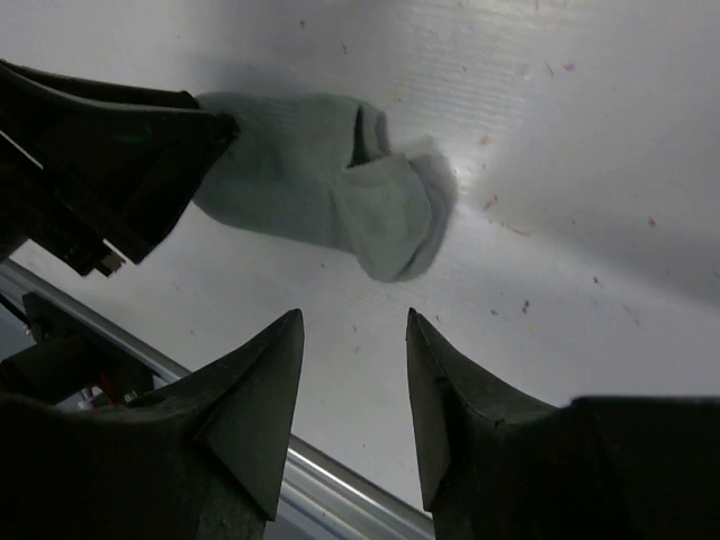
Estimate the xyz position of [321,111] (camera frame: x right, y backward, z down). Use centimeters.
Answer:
(-2.4, -22.0, -7.8)

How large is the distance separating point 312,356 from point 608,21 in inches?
9.40

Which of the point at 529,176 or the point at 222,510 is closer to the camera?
the point at 222,510

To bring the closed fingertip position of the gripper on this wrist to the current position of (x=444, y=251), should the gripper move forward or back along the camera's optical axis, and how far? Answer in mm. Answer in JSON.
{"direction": "forward", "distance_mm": 70}

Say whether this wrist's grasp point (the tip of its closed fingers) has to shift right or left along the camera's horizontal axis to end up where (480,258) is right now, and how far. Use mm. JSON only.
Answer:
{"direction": "right", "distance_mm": 59}

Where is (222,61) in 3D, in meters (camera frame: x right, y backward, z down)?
(-0.081, -0.242, -0.114)

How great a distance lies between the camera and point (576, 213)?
0.182 m

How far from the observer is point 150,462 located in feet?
0.167

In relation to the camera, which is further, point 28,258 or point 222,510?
point 28,258

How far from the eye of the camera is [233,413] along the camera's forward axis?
7.6 centimetres

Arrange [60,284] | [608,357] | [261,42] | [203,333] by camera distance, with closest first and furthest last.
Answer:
[608,357], [261,42], [203,333], [60,284]

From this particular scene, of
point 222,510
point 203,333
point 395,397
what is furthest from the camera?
point 203,333

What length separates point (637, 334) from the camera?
18.8cm

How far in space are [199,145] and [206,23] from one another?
79 mm

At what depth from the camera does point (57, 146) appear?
162 millimetres

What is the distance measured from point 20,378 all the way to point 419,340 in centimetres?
44.3

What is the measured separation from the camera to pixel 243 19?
8.88 inches

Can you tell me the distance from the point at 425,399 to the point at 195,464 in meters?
0.049

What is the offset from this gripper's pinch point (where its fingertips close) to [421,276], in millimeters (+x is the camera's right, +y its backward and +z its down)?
(33, -82, -14)

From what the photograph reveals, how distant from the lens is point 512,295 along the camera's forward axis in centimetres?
21.0

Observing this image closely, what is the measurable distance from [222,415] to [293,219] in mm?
197

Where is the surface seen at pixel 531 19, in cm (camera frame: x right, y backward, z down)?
(6.1, -16.4, -9.3)

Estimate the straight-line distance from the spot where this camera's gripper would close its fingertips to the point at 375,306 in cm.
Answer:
10.6

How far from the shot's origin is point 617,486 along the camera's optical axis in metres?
0.030

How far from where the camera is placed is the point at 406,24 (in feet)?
0.612

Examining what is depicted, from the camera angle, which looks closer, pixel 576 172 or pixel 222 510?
pixel 222 510

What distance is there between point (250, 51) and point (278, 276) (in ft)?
0.429
